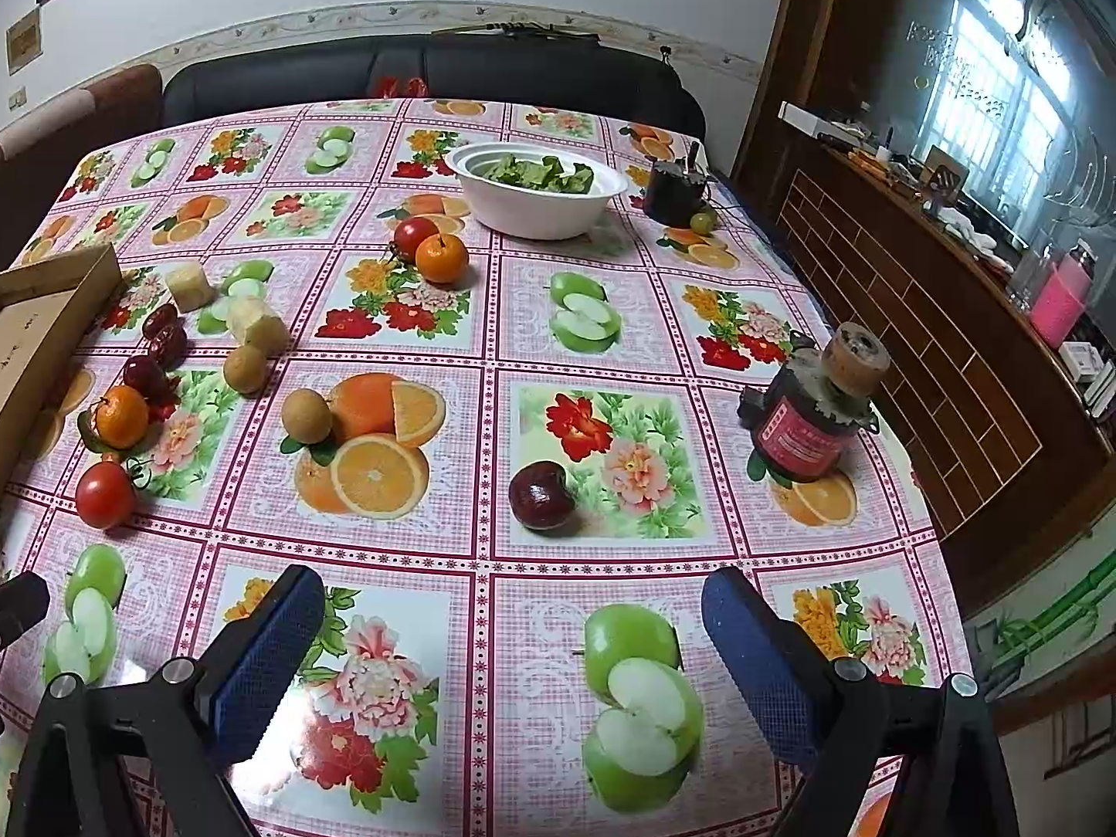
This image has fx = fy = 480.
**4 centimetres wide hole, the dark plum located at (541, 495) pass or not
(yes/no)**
Yes

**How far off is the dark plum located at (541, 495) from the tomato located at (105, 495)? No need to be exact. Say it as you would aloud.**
Twenty centimetres

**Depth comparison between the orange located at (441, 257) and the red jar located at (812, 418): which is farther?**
The orange

